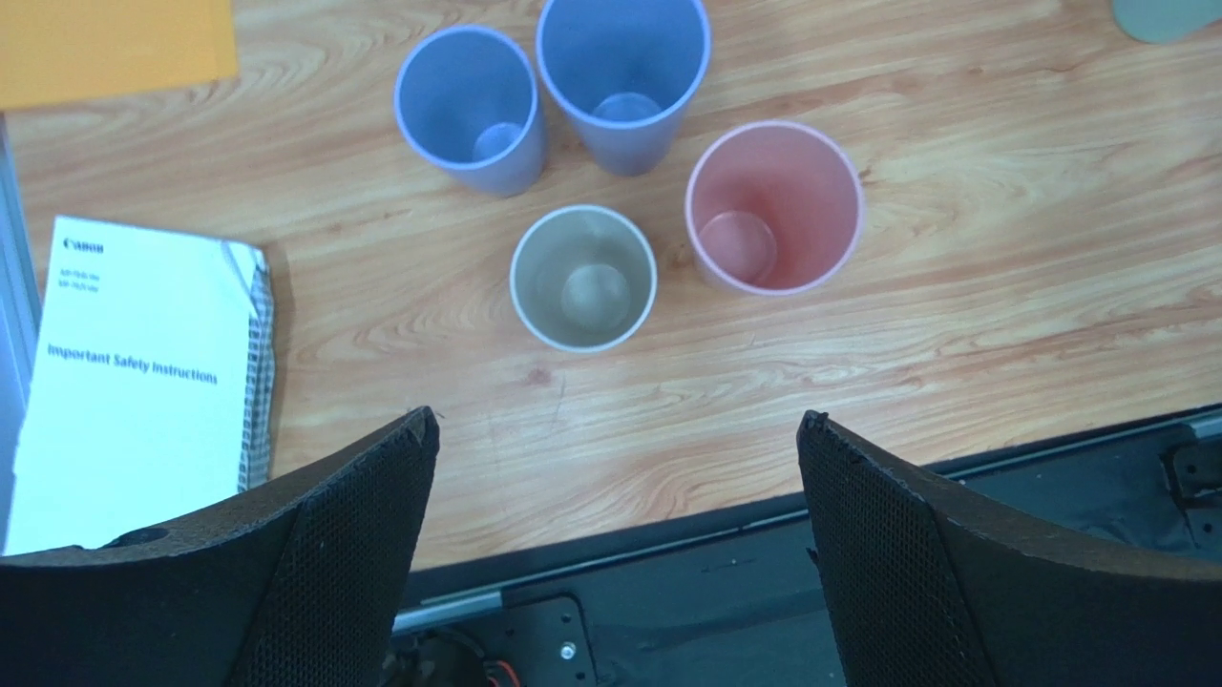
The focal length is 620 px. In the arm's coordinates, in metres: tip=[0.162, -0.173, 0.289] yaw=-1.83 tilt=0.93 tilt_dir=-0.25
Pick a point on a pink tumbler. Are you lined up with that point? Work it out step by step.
Pink tumbler: pixel (774, 209)
Where the gripper would land if lowered straight down: (628, 398)
Error right in the picture ≈ 0.095 m
Error up in the picture ≈ 0.123 m
Picture right, in the arm's axes = (cos(yaw), sin(yaw)) = (cos(-1.83), sin(-1.83)) = (-0.256, -0.967)
Picture up, in the arm's axes = (-sin(yaw), cos(yaw)) = (0.967, -0.256)
Move = error right · picture right + error up · picture up = 0.095 · (-0.256, -0.967) + 0.123 · (0.967, -0.256) = (0.095, -0.123) m
New position = tip + move = (0.162, -0.173) + (0.095, -0.123) = (0.257, -0.296) m
Length of the move = √(0.095² + (-0.123)²) = 0.155 m
Lined up (within 0.02 m)? 0.155 ≥ 0.02, so no
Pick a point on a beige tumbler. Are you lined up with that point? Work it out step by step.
Beige tumbler: pixel (585, 279)
Where the gripper would land if lowered straight down: (628, 398)
Error right in the picture ≈ -0.030 m
Error up in the picture ≈ 0.083 m
Picture right, in the arm's axes = (cos(yaw), sin(yaw)) = (cos(-1.83), sin(-1.83)) = (-0.256, -0.967)
Picture up, in the arm's axes = (-sin(yaw), cos(yaw)) = (0.967, -0.256)
Move = error right · picture right + error up · picture up = -0.030 · (-0.256, -0.967) + 0.083 · (0.967, -0.256) = (0.088, 0.008) m
New position = tip + move = (0.162, -0.173) + (0.088, 0.008) = (0.250, -0.165) m
Length of the move = √(0.088² + 0.008²) = 0.088 m
Lined up (within 0.02 m)? 0.088 ≥ 0.02, so no
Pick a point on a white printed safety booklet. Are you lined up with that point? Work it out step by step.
White printed safety booklet: pixel (136, 372)
Where the gripper would land if lowered straight down: (628, 398)
Error right in the picture ≈ -0.350 m
Error up in the picture ≈ 0.016 m
Picture right, in the arm's axes = (cos(yaw), sin(yaw)) = (cos(-1.83), sin(-1.83)) = (-0.256, -0.967)
Picture up, in the arm's axes = (-sin(yaw), cos(yaw)) = (0.967, -0.256)
Move = error right · picture right + error up · picture up = -0.350 · (-0.256, -0.967) + 0.016 · (0.967, -0.256) = (0.105, 0.334) m
New position = tip + move = (0.162, -0.173) + (0.105, 0.334) = (0.267, 0.161) m
Length of the move = √(0.105² + 0.334²) = 0.350 m
Lined up (within 0.02 m)? 0.350 ≥ 0.02, so no
